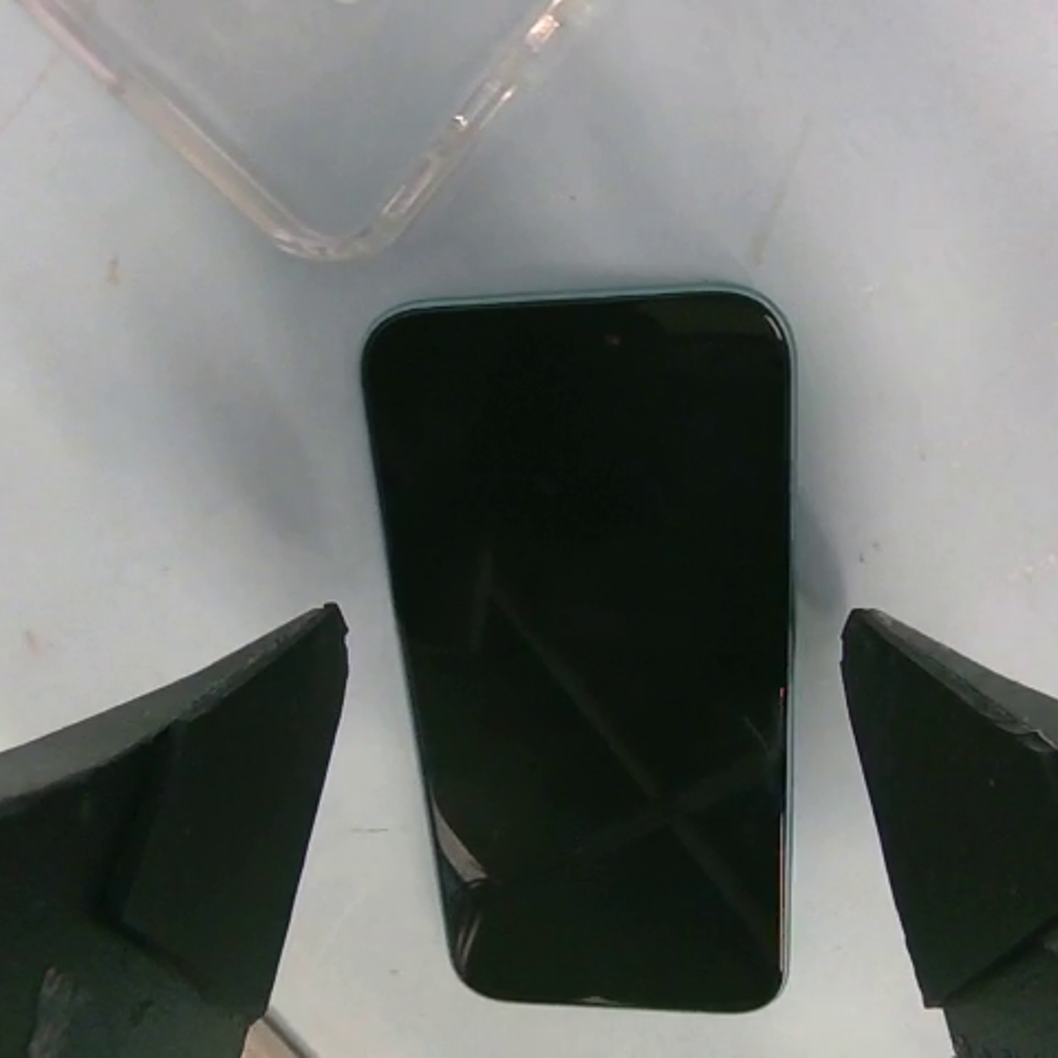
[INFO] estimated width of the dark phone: 2.8 in
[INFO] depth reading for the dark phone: 5.8 in
